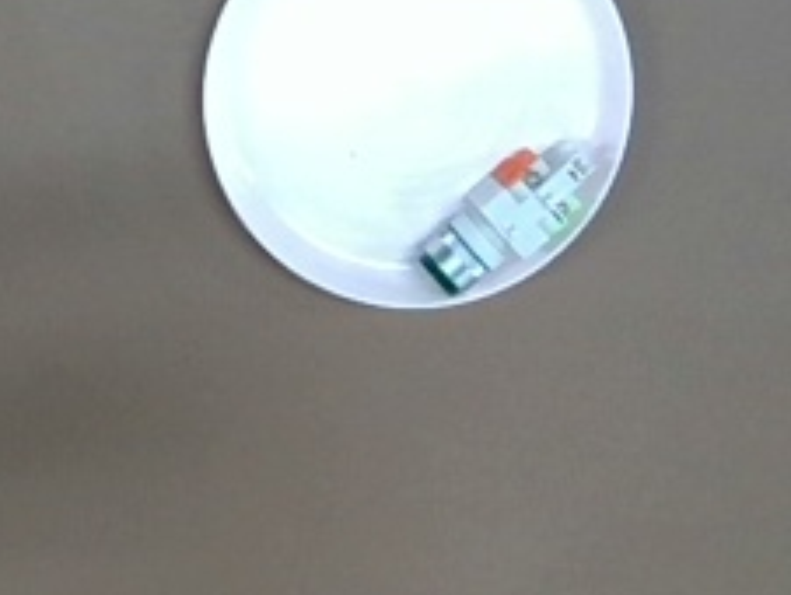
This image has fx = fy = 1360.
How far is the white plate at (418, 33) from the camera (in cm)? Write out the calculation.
Actual span ≈ 18.6 cm
Edges: (204, 94), (631, 94)
Apparent span = 631 - 204 = 427 px
Distance = focal length · actual span / apparent span = 1360 · 18.6 / 427 = 59.2 cm
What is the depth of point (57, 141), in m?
0.61
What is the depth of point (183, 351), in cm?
62.0
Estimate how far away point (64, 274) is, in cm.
61.5
